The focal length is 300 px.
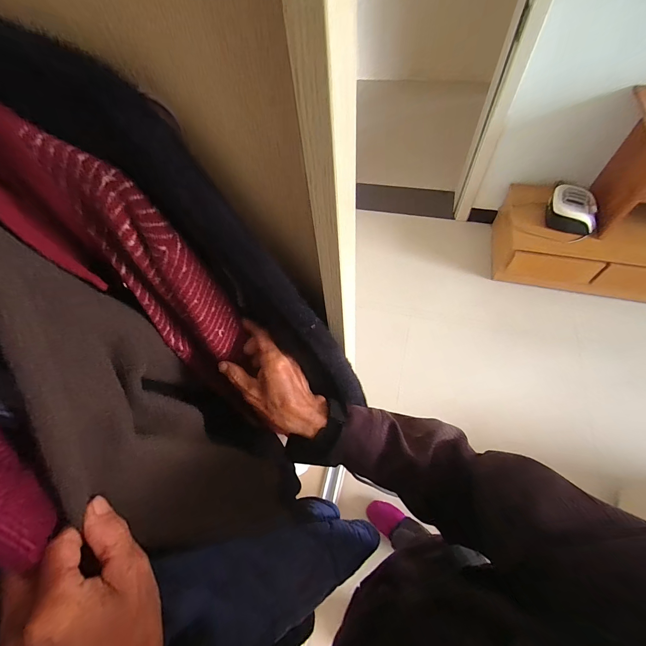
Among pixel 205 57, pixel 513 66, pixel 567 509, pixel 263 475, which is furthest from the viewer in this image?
pixel 513 66

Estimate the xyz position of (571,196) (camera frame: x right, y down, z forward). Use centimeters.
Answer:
(106.3, -54.3, 129.2)

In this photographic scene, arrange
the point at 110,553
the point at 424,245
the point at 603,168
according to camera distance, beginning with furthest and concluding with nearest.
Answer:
the point at 424,245 → the point at 603,168 → the point at 110,553

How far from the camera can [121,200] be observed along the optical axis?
221mm

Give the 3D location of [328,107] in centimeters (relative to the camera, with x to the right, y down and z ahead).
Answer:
(0.3, -10.3, 14.4)

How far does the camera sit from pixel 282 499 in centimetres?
41.0

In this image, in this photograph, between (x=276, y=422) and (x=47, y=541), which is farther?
(x=276, y=422)

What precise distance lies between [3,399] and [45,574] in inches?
4.36

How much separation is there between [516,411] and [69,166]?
1736mm

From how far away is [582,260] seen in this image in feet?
4.18

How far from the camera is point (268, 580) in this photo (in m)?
0.34

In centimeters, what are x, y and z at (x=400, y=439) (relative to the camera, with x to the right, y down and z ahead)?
(9.0, 13.5, 34.8)

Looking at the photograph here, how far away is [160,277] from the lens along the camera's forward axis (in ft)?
0.91

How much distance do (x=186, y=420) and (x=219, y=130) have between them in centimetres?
26.3

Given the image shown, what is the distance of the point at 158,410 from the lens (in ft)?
0.94

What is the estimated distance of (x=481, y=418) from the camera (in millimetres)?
1585

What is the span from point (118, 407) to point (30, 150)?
19.1 centimetres

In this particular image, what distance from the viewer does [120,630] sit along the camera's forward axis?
18.4 cm

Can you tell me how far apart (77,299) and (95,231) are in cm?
6.0

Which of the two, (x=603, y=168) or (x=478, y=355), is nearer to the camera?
(x=603, y=168)

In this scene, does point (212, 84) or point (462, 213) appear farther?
point (462, 213)

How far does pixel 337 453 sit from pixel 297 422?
0.06 m

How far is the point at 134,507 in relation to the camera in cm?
24.9
